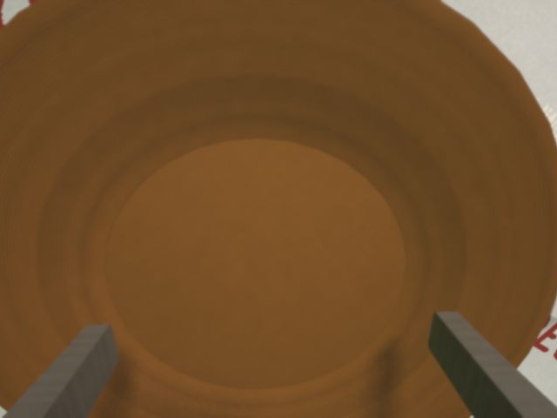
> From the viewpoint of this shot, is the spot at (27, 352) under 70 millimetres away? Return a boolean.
False
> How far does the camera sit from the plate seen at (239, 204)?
98 millimetres.
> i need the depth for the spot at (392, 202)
99 millimetres.
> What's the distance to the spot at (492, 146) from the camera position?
81 millimetres.
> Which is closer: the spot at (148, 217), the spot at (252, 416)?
The spot at (148, 217).
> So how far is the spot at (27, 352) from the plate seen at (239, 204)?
86 millimetres.
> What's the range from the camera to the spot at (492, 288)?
101 millimetres.
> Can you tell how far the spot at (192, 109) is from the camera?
82 millimetres.
